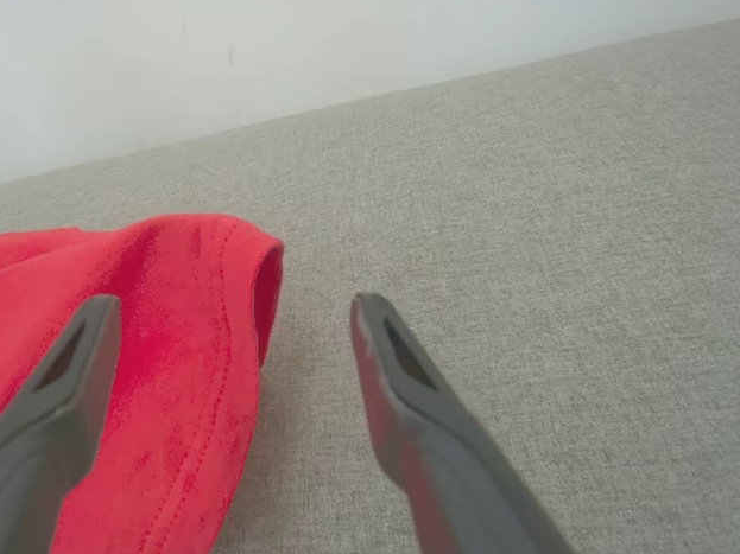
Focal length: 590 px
Does pixel (488, 459) appear deeper in the image than pixel (487, 172)? Reply YES or NO. Answer: NO.
What distance separates pixel (532, 344) from the camera? Report lengths in centimetres. Reply in plain English. Answer: Pixel (532, 344) lies at roughly 21.0 centimetres from the camera.
I'm trying to figure out if pixel (512, 277) or pixel (84, 338) is closer to the camera. Which? Reply in plain English. Answer: For pixel (512, 277) versus pixel (84, 338), closer to the camera is pixel (84, 338).
Give me the depth of pixel (166, 83). Report lengths in centimetres. Reply in plain English. Answer: Along the camera's viewing axis, pixel (166, 83) is 49.3 centimetres out.
Tell me how far into the scene pixel (428, 57) sits, measured from the camera. Report lengths in centimetres. Reply in plain English. Answer: Pixel (428, 57) lies at roughly 49.8 centimetres from the camera.
